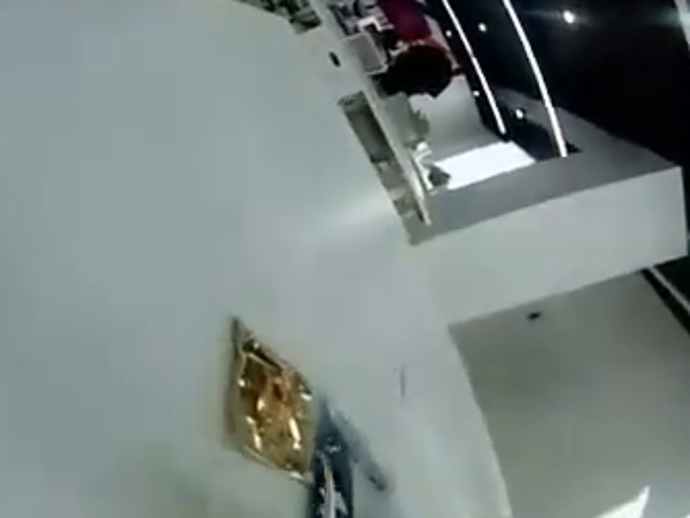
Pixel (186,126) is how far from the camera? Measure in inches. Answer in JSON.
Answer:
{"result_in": 9.8}
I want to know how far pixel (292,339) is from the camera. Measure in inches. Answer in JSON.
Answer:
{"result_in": 10.3}
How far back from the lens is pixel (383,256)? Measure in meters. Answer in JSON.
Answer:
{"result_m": 0.640}
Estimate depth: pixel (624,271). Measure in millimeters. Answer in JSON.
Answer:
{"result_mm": 2555}
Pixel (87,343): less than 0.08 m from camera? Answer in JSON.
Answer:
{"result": false}
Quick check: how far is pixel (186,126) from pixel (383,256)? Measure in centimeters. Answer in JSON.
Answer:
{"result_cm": 42.6}
